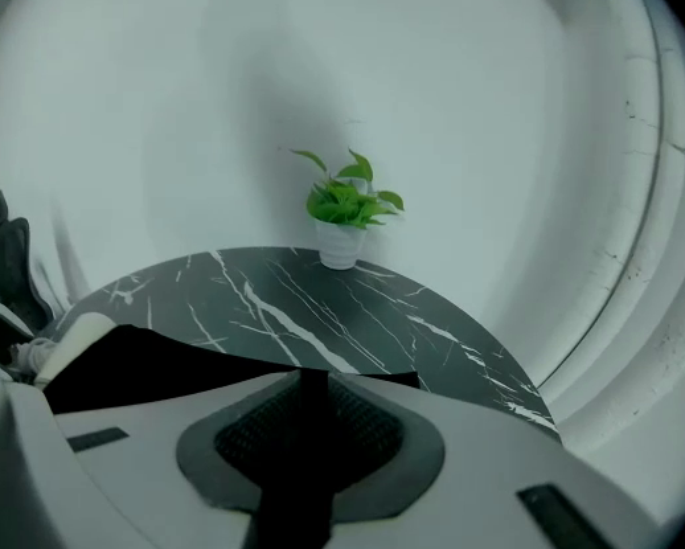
distance from the spot at x=479, y=345 to the spot at x=205, y=160 (cm) ... 62.6
the spot at x=311, y=259 depth value (cm) ... 43.4
more distant: the spot at x=213, y=271 or the spot at x=441, y=249 ... spot at x=441, y=249
